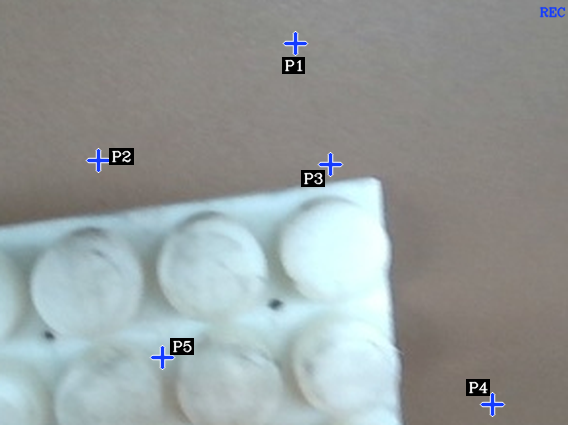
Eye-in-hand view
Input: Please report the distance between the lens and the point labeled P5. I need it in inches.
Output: 7.8 in.
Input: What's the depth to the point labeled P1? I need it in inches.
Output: 8.1 in.
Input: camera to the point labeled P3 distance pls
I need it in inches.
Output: 8.3 in.
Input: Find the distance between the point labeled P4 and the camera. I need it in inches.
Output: 8.9 in.
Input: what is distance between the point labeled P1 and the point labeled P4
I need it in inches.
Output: 4.7 in.
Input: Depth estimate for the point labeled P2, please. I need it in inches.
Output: 8.0 in.
